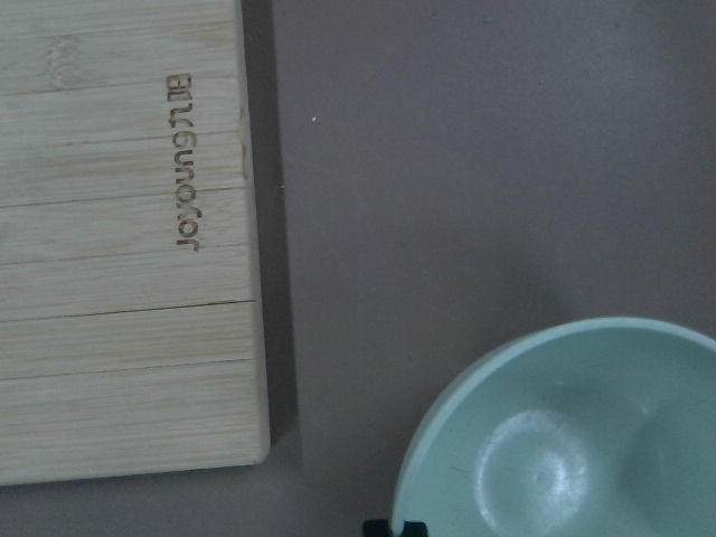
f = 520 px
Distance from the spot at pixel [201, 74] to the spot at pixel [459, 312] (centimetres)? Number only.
14.2
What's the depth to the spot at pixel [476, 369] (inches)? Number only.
7.0
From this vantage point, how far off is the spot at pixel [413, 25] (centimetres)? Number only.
22.4
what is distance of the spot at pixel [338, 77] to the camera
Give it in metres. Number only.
0.222
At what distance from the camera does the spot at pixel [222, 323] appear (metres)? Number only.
0.200
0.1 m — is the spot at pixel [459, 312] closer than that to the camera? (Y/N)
N
